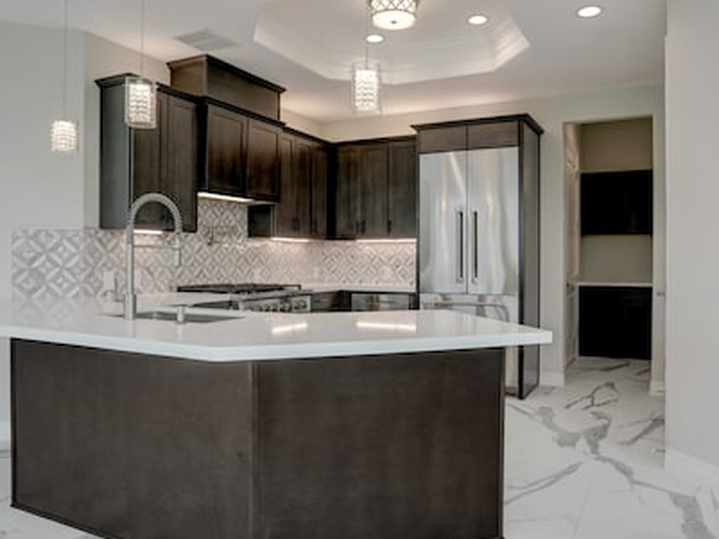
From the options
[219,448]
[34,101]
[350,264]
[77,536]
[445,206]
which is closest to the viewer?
[219,448]

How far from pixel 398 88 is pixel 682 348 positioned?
10.8 feet

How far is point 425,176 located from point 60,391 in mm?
3373

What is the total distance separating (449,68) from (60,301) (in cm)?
331

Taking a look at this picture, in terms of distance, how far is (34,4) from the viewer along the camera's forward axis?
374cm

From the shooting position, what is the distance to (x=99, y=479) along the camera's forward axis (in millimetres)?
2567

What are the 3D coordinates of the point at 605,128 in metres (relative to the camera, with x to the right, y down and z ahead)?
(2.90, -1.67, 6.84)

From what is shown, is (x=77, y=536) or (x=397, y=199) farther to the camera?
(x=397, y=199)

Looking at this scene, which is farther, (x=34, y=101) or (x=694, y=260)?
(x=34, y=101)

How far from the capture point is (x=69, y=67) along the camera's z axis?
411 centimetres

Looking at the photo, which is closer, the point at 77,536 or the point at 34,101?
the point at 77,536

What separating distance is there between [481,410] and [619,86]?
389 cm

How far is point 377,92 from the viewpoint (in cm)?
261

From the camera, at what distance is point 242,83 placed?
5.02m

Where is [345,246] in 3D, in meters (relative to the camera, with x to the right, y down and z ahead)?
(-0.14, -0.25, 6.45)

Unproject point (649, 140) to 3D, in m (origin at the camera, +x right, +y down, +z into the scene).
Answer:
(3.33, -1.48, 6.60)

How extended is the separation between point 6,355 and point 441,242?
3.25 meters

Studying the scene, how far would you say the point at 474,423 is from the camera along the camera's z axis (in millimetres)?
2341

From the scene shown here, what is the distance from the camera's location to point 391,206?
587 centimetres

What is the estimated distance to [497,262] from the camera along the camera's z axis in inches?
193

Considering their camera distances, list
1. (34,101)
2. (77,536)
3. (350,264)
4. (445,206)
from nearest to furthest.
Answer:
(77,536), (34,101), (445,206), (350,264)

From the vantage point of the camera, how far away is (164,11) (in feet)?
12.4

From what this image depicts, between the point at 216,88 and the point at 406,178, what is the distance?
1.97 meters
